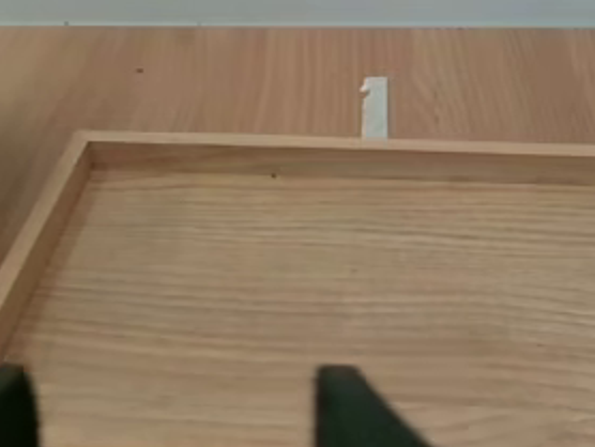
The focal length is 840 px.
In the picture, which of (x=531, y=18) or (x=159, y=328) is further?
(x=531, y=18)

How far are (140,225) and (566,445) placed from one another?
176 mm

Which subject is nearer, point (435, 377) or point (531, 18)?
point (435, 377)

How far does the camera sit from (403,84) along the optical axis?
1.385 feet

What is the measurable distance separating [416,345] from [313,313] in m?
0.037

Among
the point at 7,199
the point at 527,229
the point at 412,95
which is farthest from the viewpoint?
the point at 412,95

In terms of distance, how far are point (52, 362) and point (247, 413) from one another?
0.229ft

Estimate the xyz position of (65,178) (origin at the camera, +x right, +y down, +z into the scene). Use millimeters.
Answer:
(-95, -18, 336)

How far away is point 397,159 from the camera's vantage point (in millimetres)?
344

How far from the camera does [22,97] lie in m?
0.429

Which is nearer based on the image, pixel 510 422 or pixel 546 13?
pixel 510 422

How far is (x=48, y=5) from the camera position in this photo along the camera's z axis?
0.485 m

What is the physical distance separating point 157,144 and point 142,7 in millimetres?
162

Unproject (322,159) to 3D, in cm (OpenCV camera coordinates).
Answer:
(1.0, -2.7, 34.8)

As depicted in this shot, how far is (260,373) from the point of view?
0.903ft

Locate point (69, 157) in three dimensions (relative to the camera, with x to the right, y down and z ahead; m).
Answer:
(-0.096, -0.028, 0.347)

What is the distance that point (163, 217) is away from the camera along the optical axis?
13.23 inches

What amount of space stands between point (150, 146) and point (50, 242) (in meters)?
0.062

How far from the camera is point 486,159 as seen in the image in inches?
13.36

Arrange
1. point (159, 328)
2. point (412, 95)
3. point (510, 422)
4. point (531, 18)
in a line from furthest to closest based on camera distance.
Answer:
1. point (531, 18)
2. point (412, 95)
3. point (159, 328)
4. point (510, 422)

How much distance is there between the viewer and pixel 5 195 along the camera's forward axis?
36.5 cm

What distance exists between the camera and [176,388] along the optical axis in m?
0.271

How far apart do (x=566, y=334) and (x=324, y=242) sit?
9.3 cm
